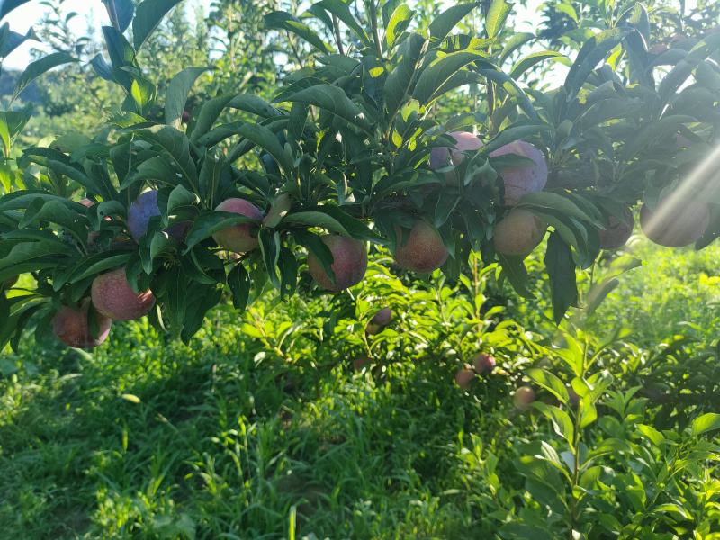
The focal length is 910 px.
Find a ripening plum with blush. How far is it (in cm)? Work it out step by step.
Location: (522, 174)
Opposite edges: (517, 203), (524, 140)
Span in pixels = √((524 − 517)² + (203 − 140)²) = 63 px
True span ≈ 5.1 cm
Distance = focal length × true span ÷ span in pixels = 910 × 5.1 ÷ 63 = 73.7 cm
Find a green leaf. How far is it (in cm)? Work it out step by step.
Location: (561, 275)
Opposite edges: (556, 232), (559, 323)
Span in pixels = √((559 − 556)² + (323 − 232)²) = 91 px
True span ≈ 8.1 cm
Distance = focal length × true span ÷ span in pixels = 910 × 8.1 ÷ 91 = 81.0 cm
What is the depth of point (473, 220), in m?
0.741
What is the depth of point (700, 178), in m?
0.742
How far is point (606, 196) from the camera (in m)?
0.766
